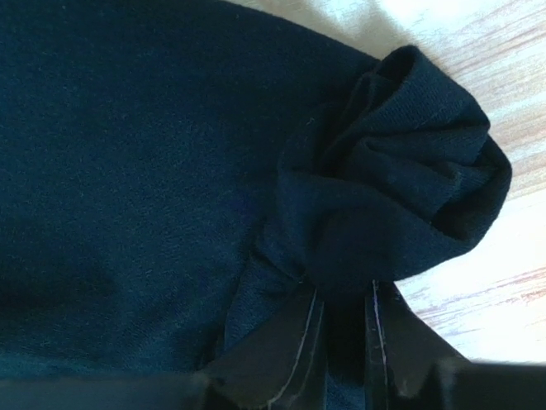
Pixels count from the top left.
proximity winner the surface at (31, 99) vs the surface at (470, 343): surface at (31, 99)
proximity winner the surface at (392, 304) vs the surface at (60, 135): surface at (392, 304)
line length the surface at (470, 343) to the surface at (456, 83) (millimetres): 108
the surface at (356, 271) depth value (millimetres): 129
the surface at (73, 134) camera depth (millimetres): 134
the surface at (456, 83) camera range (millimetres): 122
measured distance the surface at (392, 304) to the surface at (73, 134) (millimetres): 85
